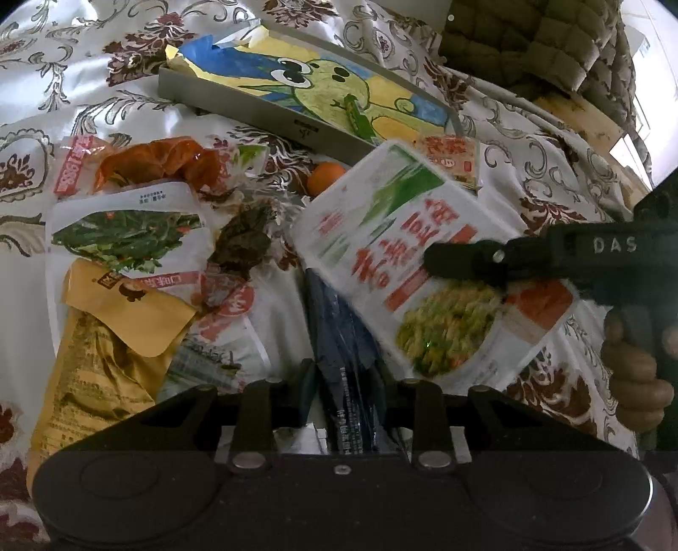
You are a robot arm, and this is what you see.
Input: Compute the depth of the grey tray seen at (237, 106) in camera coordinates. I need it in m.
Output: roughly 0.247 meters
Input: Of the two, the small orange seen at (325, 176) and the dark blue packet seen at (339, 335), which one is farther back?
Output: the small orange
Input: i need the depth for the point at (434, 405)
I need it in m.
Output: roughly 0.083 meters
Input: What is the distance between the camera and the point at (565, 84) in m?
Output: roughly 0.421 meters
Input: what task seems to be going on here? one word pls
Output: Sorting
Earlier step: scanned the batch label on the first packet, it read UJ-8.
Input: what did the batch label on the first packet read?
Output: UJ-8
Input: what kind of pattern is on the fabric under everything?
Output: brown floral with scrolls
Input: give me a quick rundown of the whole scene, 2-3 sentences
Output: Several food packets lie on a covered surface, along with a small round orange item and a shallow grey box with a cartoon inside. A second black gripper, with a hand behind it, comes in from the right by a large white packet. The camera's own black gripper jaws are at the bottom of the view.
